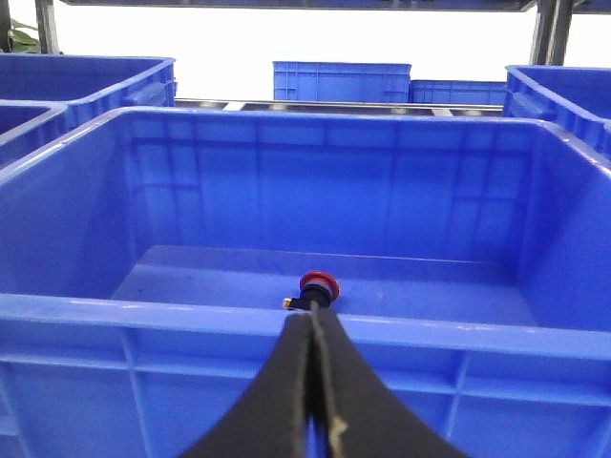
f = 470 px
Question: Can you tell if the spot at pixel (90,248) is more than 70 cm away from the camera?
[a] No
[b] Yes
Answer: [a]

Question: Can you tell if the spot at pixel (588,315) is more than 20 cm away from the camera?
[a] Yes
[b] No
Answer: [a]

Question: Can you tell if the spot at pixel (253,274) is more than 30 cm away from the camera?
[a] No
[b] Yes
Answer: [b]

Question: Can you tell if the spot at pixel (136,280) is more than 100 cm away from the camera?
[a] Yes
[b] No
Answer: [b]

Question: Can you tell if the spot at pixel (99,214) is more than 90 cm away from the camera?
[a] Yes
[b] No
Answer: [b]

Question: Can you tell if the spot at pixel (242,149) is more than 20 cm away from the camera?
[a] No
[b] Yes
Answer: [b]

